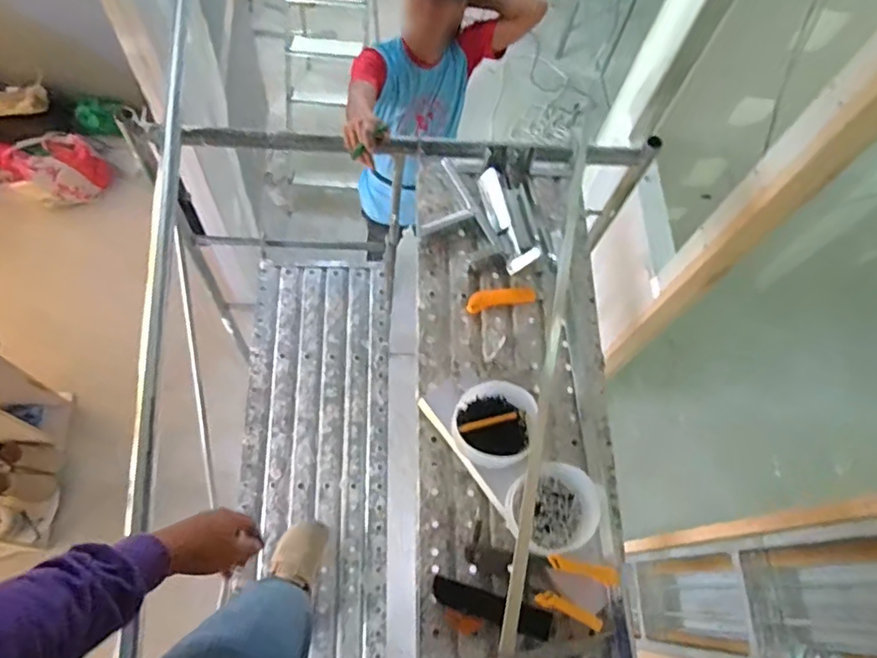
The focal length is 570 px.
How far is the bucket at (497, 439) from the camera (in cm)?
105.8
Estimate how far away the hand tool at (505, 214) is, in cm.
120.1
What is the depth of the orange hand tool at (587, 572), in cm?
99.6
